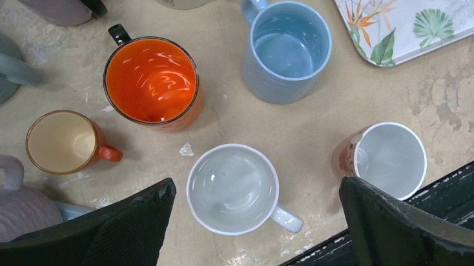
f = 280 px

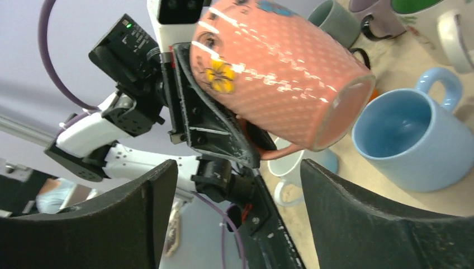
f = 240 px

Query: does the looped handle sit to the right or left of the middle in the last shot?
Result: Right
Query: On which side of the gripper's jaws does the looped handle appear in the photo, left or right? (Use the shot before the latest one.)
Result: Left
